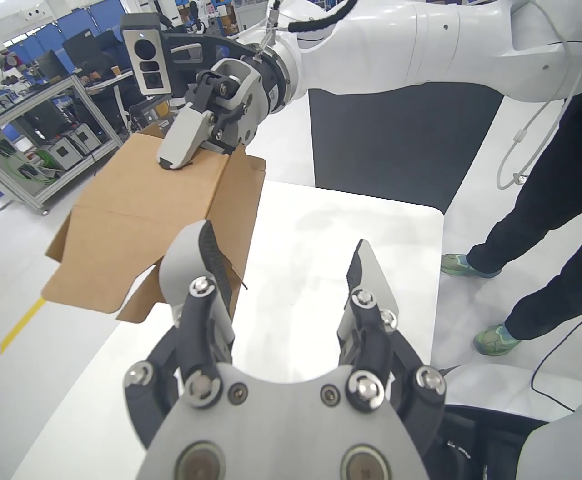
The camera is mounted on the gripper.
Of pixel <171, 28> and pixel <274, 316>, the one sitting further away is pixel <171, 28>.
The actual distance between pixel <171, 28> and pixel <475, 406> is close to 5.28 m.
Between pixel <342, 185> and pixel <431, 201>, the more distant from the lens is pixel <342, 185>.
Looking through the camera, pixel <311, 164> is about 1.92 m away.
